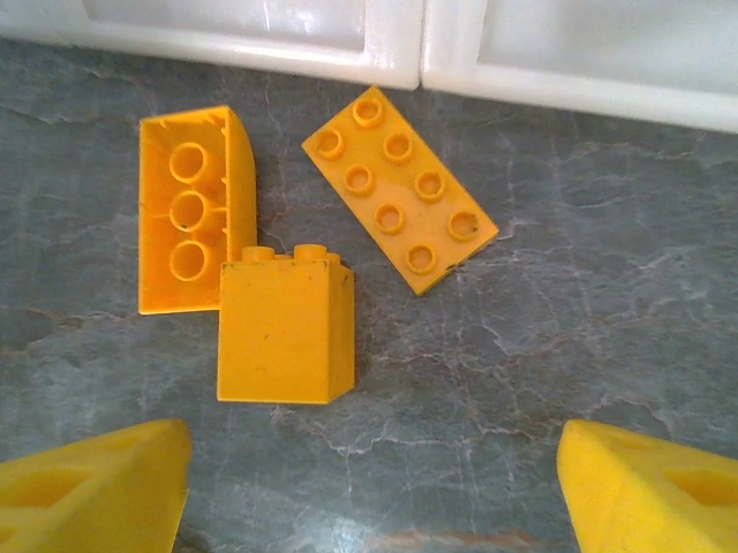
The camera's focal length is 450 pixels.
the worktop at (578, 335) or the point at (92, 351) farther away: the point at (92, 351)
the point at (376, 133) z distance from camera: 0.145 meters
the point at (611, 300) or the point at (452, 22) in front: the point at (452, 22)
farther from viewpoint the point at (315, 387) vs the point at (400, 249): the point at (400, 249)
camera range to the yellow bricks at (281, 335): 0.121 meters
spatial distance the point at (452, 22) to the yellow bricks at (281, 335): 0.091 meters
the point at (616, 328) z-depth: 0.136 meters
